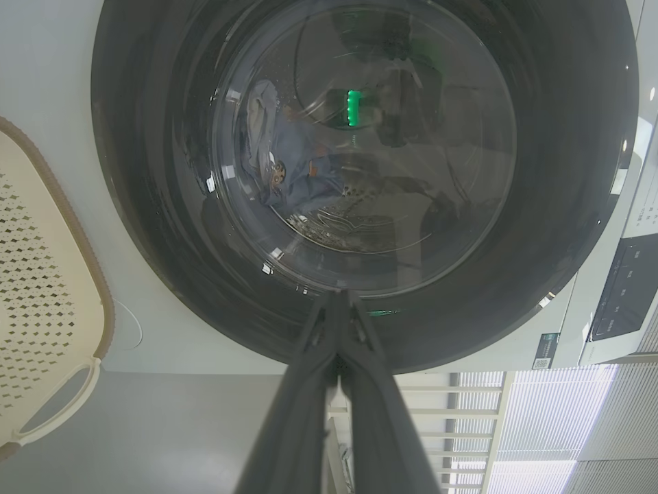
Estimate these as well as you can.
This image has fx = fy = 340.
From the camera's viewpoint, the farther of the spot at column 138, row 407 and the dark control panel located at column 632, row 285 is the spot at column 138, row 407.
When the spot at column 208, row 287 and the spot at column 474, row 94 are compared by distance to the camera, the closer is the spot at column 474, row 94.
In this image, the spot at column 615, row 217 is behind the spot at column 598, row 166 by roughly 5 centimeters.
